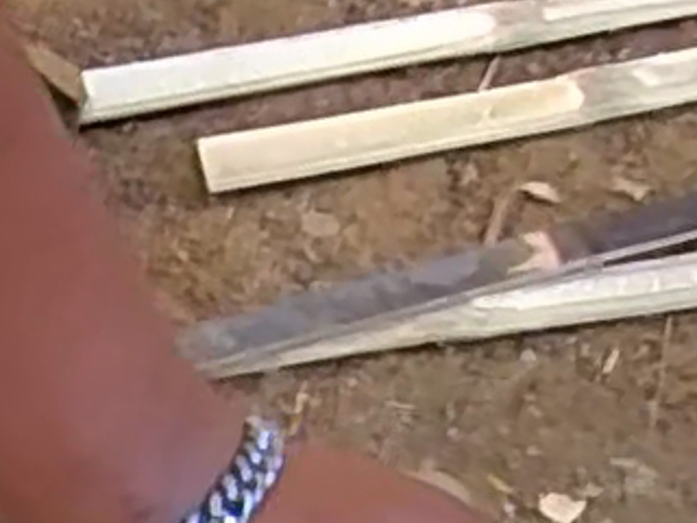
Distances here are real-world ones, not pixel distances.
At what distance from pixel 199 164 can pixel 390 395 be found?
12.8cm

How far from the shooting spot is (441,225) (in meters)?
0.555

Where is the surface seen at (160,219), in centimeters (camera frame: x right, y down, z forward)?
(-7.2, -1.6, 56.4)

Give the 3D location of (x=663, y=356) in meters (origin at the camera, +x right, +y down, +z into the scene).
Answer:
(0.112, 0.034, 0.515)

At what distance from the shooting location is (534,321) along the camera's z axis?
521 mm

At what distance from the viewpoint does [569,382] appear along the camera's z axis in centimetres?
51.6

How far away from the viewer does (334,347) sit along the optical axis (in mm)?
514

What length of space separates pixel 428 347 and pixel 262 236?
0.263 feet

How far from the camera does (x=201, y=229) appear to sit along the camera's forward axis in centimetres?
55.5

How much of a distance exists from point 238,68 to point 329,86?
0.037 meters

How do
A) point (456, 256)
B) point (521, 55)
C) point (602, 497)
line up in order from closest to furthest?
point (602, 497) → point (456, 256) → point (521, 55)

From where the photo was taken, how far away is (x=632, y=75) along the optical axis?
23.09 inches

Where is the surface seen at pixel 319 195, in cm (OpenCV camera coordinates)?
(-1.1, -2.5, 55.8)

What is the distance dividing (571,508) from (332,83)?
20.3 cm

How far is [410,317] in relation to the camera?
516 mm

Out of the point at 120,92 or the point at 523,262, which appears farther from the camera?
the point at 120,92

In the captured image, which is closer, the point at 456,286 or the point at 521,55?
the point at 456,286

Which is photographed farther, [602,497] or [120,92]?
[120,92]

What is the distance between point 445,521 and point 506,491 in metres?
0.100

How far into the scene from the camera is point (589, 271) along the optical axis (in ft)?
1.723

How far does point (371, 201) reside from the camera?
561mm

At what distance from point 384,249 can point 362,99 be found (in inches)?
2.76

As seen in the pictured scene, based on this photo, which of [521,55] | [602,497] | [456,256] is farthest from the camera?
[521,55]
